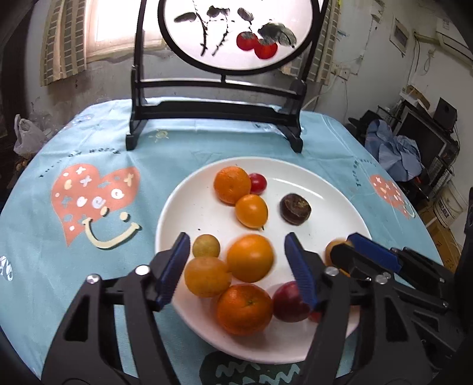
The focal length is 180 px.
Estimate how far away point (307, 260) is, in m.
0.085
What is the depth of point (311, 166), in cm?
33.9
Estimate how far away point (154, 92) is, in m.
0.803
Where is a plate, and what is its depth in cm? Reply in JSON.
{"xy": [322, 189], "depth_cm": 25.3}
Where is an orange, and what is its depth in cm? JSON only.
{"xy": [250, 257], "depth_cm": 13.6}
